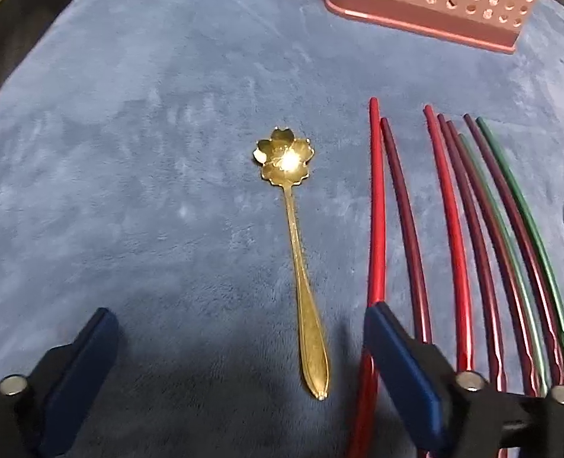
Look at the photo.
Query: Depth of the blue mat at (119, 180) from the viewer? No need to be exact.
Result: 16 cm
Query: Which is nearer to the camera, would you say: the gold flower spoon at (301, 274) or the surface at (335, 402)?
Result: the surface at (335, 402)
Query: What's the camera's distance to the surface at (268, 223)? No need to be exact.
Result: 16 cm
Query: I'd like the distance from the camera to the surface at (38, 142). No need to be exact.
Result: 17 cm
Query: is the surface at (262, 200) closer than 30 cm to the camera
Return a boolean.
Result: true
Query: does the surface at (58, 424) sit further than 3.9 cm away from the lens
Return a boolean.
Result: true
